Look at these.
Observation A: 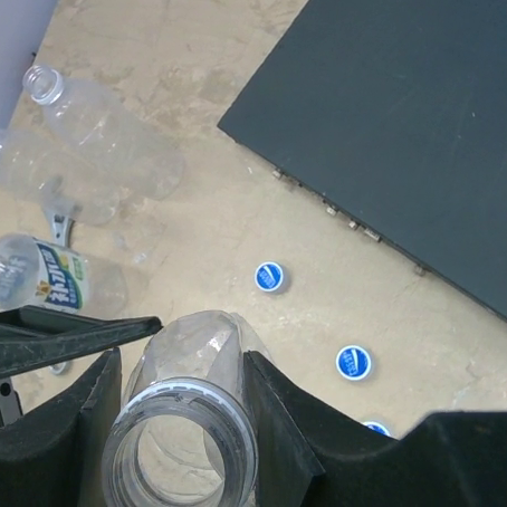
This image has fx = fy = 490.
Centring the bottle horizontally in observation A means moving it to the right.
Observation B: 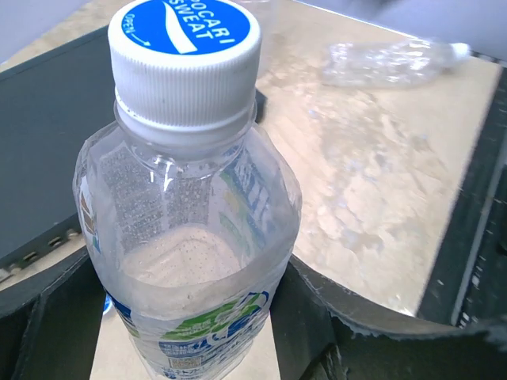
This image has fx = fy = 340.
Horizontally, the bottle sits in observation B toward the right.
